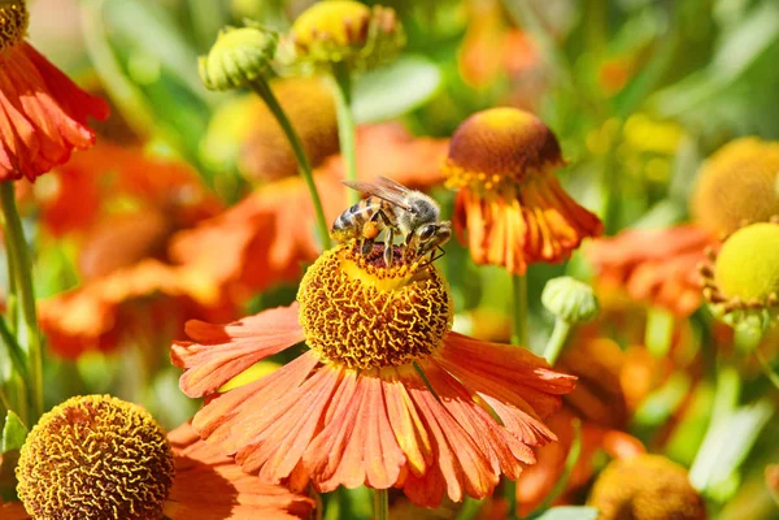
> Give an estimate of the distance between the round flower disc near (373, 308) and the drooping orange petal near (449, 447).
It comes to 2.0 cm.
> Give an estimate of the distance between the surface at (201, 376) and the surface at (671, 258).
It comes to 10.9 cm.
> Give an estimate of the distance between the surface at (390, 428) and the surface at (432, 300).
It comes to 1.9 cm.
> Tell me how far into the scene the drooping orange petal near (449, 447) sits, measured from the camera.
Close to 18.4 cm.
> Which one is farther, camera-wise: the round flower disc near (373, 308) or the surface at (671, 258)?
The surface at (671, 258) is the more distant one.
